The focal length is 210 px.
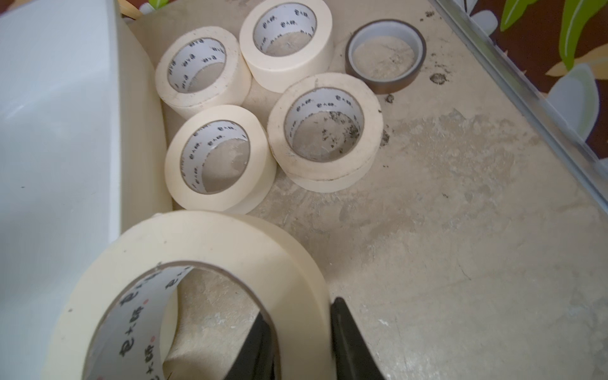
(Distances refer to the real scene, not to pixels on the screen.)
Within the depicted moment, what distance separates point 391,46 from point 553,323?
0.302m

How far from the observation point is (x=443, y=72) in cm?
24.9

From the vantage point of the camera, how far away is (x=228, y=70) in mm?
256

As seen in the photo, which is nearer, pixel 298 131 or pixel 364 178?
pixel 364 178

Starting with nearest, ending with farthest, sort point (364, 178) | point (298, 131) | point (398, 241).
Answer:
point (398, 241)
point (364, 178)
point (298, 131)

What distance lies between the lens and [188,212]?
86mm

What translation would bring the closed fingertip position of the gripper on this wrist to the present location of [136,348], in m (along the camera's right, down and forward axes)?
(-0.082, 0.021, 0.008)

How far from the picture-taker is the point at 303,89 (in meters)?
0.232

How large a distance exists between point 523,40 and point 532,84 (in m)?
0.052

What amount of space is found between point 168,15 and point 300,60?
0.949 feet

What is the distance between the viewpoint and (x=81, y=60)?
0.324 metres

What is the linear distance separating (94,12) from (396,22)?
389 millimetres

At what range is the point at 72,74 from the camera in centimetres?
33.5

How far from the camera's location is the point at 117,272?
0.086m

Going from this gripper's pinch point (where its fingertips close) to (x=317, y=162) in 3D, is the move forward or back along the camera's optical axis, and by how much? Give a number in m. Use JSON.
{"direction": "forward", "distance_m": 0.111}

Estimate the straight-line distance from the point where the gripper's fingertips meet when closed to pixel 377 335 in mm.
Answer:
136

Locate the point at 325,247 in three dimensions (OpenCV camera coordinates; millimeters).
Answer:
(23, 55, 218)

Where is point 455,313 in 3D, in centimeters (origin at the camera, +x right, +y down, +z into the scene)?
(13.3, 10.0, 18.6)

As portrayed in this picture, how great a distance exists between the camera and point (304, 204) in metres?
0.234

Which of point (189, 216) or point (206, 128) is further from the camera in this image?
point (206, 128)

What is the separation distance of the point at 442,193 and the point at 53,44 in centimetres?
53.9

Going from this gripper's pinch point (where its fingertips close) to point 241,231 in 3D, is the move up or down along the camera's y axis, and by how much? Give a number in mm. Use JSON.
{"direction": "up", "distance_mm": 36}

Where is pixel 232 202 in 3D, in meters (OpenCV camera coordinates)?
(-0.068, 0.012, 0.207)

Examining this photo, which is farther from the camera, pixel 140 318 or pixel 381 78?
pixel 381 78

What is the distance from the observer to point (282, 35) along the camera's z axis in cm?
30.7

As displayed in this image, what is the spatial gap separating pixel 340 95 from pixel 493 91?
168 mm

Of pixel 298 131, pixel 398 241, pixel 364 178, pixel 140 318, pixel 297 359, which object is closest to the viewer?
pixel 297 359
